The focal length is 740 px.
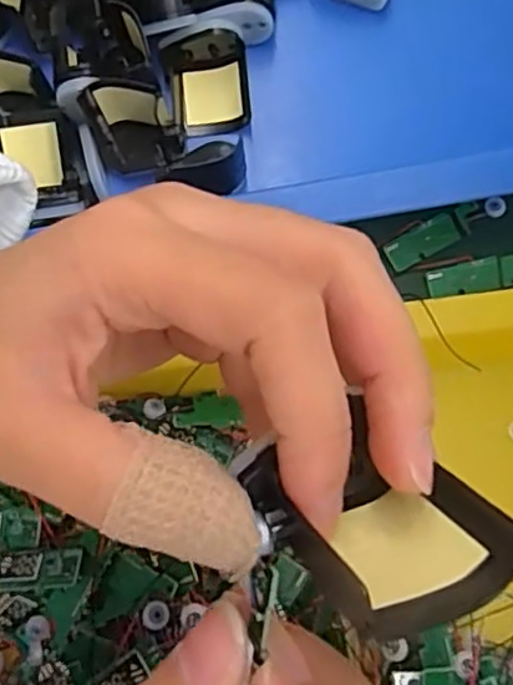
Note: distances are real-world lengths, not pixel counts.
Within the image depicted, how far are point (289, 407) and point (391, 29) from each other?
0.25m

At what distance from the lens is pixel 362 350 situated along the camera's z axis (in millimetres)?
136

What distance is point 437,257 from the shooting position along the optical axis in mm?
299

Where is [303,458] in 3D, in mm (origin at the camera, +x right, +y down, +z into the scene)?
(8, 19, 127)

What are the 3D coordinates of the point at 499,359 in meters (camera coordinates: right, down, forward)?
(0.092, 0.005, 0.283)

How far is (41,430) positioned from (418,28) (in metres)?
0.27

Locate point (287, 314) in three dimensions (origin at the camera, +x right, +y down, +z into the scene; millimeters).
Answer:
(5, -5, 122)

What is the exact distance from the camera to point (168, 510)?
0.421 ft

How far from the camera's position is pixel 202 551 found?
0.428ft

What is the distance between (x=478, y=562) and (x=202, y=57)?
24.4cm

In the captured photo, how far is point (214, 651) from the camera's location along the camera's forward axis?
0.13 meters

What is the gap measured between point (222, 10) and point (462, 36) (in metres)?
0.11

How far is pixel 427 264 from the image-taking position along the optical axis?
0.975 feet

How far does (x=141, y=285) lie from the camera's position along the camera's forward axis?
0.13m

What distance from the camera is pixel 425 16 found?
319 millimetres

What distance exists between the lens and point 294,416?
0.411 feet

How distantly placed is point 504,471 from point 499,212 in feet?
0.34
